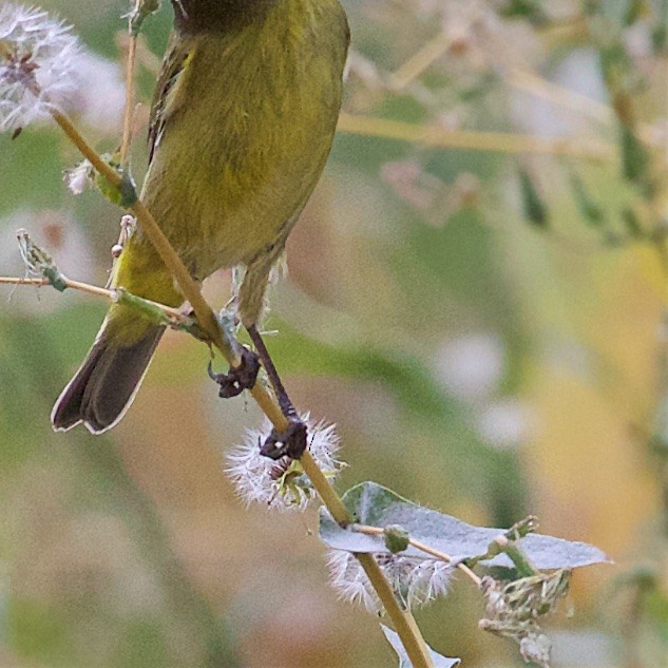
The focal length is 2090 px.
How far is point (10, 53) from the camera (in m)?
0.33
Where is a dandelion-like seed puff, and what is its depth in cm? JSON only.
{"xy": [20, 68], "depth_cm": 33.1}
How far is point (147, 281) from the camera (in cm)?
49.6
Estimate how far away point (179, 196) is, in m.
0.47
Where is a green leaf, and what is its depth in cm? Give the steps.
Pixel: (441, 533)
Edges: (320, 512), (606, 561)
Size in pixels = √((606 − 320)² + (561 − 512)²) = 290 px
Real size ≈ 4.8 cm
Depth = focal length × real size / size in pixels = 2090 × 4.8 / 290 = 34.6 cm
